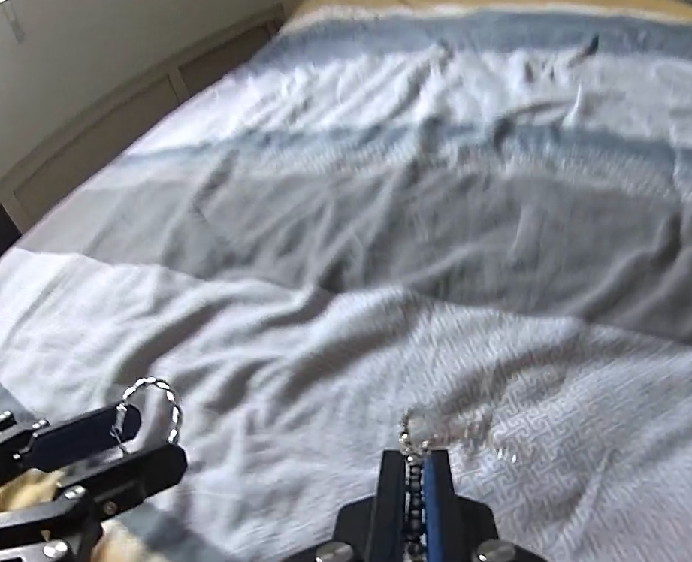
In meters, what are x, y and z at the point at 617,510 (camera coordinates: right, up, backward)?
(0.113, -0.095, -0.152)

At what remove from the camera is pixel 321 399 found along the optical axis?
9.68 inches

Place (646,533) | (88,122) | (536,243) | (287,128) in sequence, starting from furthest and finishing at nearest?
(88,122)
(287,128)
(536,243)
(646,533)

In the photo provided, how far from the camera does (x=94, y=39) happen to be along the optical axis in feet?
3.982

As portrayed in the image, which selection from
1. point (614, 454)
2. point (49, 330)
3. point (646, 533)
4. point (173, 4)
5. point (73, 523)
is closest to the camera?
point (73, 523)

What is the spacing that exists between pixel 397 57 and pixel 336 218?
512mm

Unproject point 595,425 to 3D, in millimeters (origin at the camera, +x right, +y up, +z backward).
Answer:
(116, -66, -185)

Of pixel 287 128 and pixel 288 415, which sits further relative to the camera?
pixel 287 128

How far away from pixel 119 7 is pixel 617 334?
1709 mm

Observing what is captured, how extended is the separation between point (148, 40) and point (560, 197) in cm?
160.6

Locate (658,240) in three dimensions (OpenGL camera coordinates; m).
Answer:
(0.206, 0.034, -0.257)

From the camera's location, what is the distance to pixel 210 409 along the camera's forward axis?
0.863ft

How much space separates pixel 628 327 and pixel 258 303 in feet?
0.793

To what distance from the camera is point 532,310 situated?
246mm

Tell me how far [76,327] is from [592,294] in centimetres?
44.0

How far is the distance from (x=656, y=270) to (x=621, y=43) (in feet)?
1.974

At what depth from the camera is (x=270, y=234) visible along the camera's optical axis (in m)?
0.399

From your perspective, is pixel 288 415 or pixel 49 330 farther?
pixel 49 330

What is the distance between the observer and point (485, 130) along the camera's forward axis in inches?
16.96

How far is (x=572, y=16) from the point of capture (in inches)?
30.30

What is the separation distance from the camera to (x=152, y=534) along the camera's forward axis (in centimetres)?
21.2

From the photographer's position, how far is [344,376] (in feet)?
0.830

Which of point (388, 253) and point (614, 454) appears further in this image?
point (388, 253)
